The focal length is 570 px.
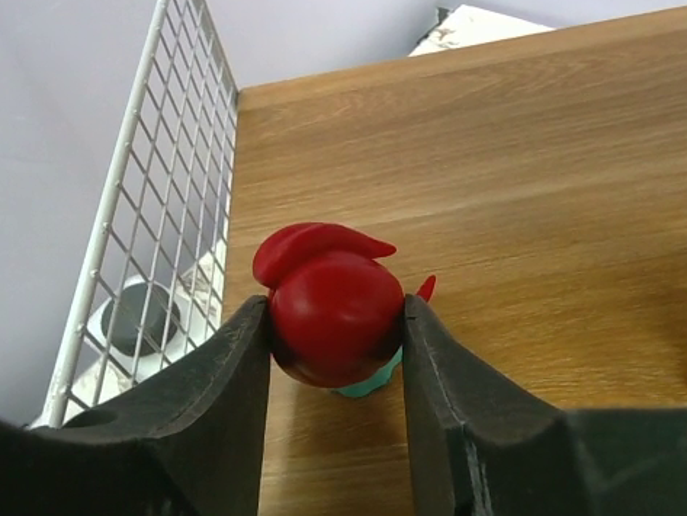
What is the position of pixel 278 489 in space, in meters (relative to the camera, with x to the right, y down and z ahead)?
(-0.017, 0.060, 0.151)

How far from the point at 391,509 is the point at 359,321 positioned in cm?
5.3

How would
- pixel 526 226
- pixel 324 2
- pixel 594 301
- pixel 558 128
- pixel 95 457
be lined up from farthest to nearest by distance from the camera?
1. pixel 324 2
2. pixel 558 128
3. pixel 526 226
4. pixel 594 301
5. pixel 95 457

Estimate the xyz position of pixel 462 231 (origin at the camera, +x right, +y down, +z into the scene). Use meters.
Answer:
(0.039, -0.009, 0.188)

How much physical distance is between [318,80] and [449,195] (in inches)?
3.55

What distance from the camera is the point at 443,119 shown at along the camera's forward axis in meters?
0.221

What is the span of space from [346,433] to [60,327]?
394 millimetres

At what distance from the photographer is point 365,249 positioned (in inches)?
5.51

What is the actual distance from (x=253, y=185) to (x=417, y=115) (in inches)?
2.77

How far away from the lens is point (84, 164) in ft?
1.408

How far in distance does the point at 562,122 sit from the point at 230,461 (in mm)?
170

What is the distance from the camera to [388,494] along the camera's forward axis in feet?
0.478

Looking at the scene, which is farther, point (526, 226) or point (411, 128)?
point (411, 128)

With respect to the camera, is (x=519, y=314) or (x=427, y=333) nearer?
(x=427, y=333)

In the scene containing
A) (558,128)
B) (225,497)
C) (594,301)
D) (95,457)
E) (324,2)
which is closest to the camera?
(95,457)

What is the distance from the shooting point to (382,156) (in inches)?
8.46

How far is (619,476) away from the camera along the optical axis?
3.4cm

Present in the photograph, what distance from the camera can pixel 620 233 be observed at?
0.578 feet

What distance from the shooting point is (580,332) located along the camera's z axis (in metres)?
0.160

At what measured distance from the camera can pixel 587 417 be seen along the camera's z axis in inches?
1.52

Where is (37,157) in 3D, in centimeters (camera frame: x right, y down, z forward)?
(-21.3, -7.0, 39.8)

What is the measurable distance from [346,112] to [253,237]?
0.069 metres

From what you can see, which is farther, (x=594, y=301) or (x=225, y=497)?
(x=594, y=301)
